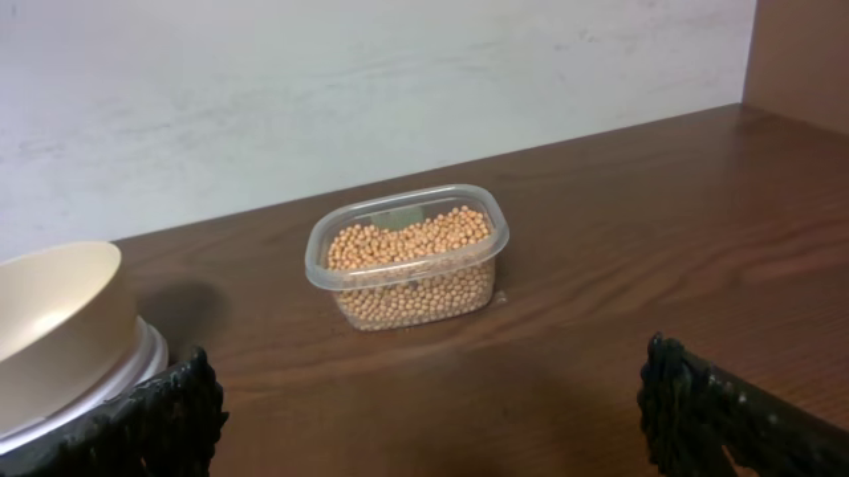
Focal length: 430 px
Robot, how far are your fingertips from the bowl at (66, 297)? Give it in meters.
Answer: 0.399
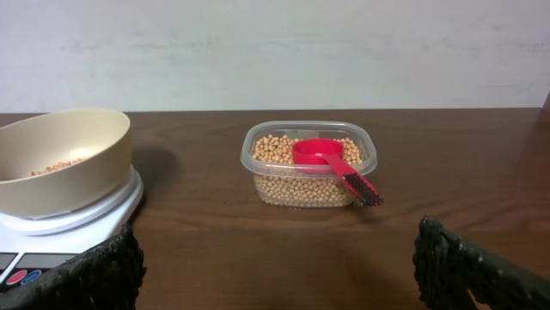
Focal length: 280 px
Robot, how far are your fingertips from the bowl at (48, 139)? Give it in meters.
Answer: 0.403
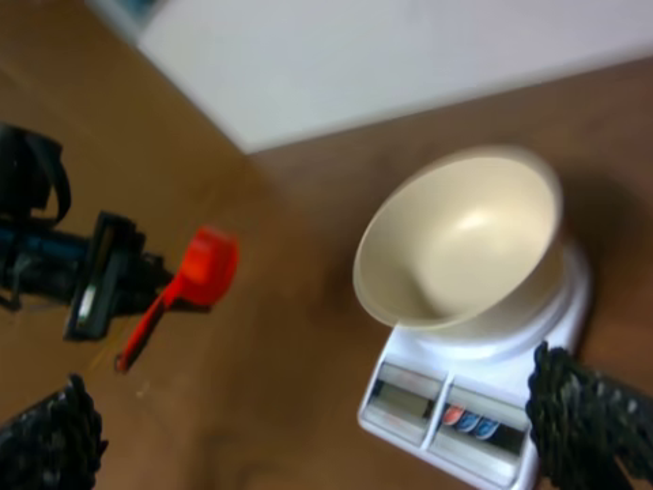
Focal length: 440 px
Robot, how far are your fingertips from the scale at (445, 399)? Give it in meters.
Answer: 0.299
